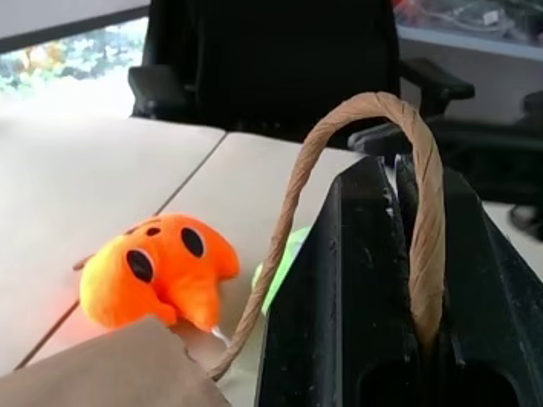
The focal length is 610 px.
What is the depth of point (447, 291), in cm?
6.3
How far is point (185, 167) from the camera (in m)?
0.573
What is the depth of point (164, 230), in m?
0.364
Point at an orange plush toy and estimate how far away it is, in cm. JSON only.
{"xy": [164, 268], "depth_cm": 34.7}
